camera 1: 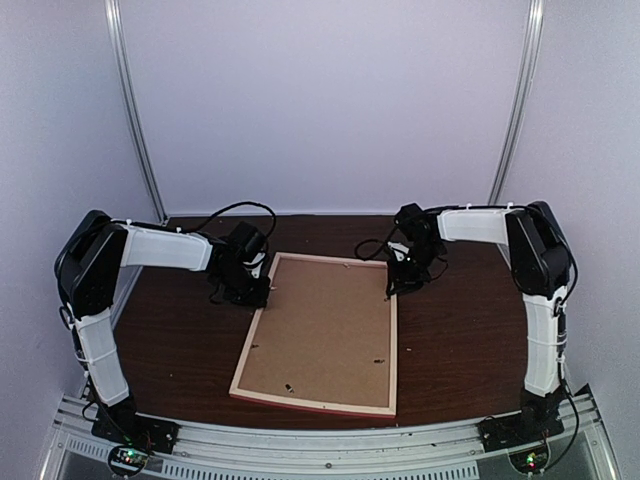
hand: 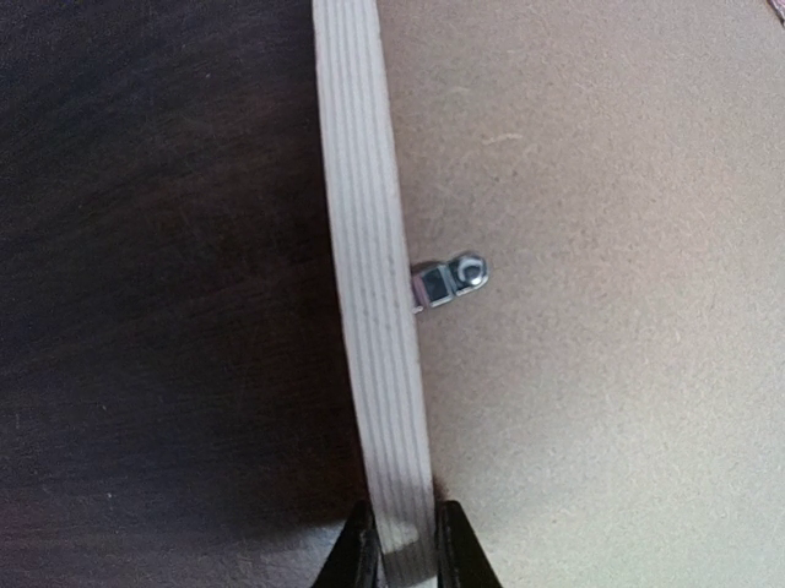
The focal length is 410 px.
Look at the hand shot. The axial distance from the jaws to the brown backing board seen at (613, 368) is 2.5 cm.
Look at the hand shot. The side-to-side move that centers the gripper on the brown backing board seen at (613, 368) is 5.7 cm right.
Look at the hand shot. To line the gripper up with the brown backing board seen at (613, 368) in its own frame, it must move 2.8 cm up.
